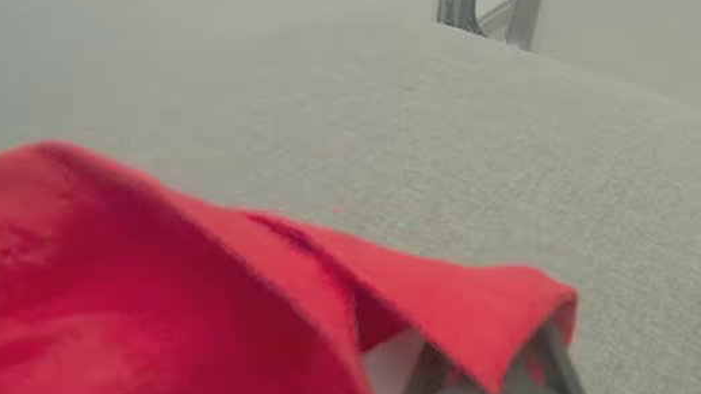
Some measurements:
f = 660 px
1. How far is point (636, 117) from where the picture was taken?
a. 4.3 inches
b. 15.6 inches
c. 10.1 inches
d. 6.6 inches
b. 15.6 inches
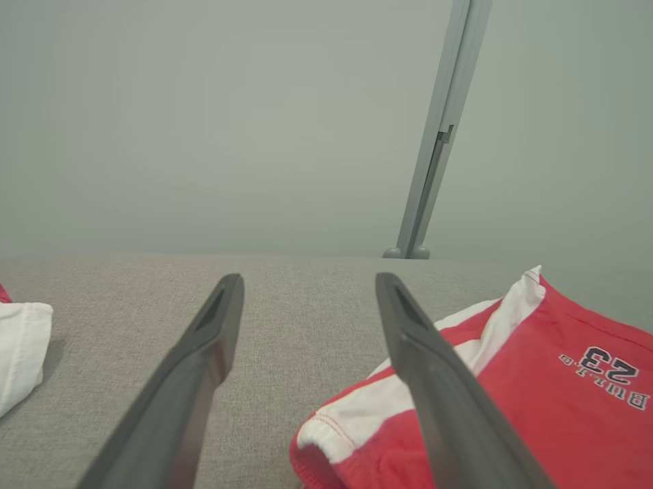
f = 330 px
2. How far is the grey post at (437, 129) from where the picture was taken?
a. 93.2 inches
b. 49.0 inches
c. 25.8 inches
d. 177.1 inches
c. 25.8 inches
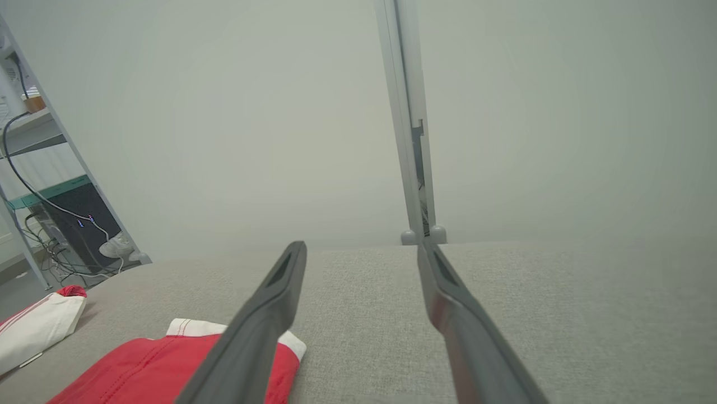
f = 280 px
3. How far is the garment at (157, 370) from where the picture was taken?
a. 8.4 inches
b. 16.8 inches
a. 8.4 inches
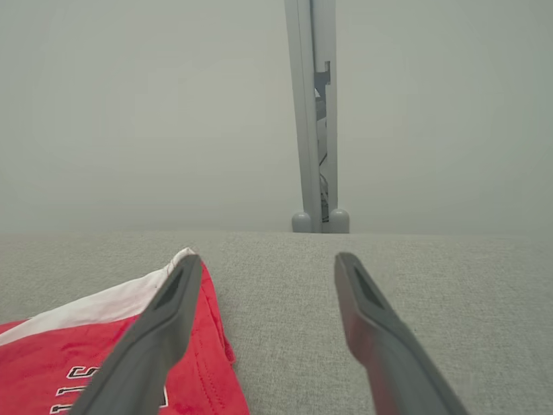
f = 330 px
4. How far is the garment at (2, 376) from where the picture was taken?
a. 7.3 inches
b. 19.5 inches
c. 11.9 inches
a. 7.3 inches
